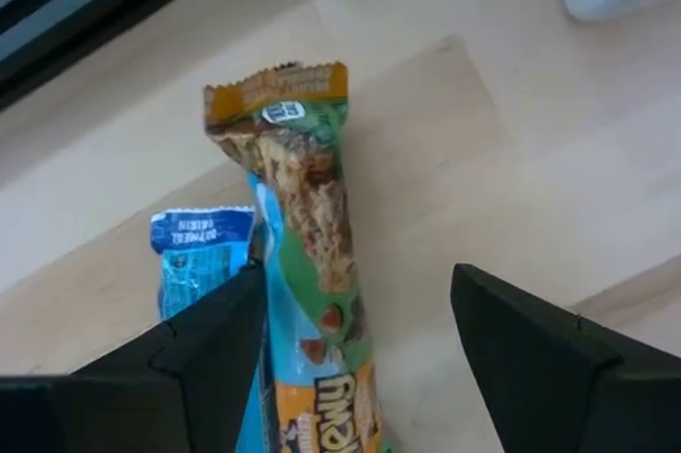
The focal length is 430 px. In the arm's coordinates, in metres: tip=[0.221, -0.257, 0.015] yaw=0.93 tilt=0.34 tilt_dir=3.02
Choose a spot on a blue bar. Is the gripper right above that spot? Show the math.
Blue bar: at (202, 258)
Where the gripper would land: (374, 270)
Error right in the picture ≈ -0.048 m
Error up in the picture ≈ 0.006 m
Picture right, in the arm's axes = (cos(yaw), sin(yaw)) = (cos(0.93), sin(0.93)) = (0.598, 0.802)
Picture up, in the arm's axes = (-sin(yaw), cos(yaw)) = (-0.802, 0.598)
Move = error right × picture right + error up × picture up = -0.048 × (0.598, 0.802) + 0.006 × (-0.802, 0.598) = (-0.034, -0.035) m
New position = tip + move = (0.221, -0.257) + (-0.034, -0.035) = (0.187, -0.292) m
Length of the move = √((-0.034)² + (-0.035)²) = 0.049 m
Lined up (within 0.02 m)? 0.049 ≥ 0.02, so no
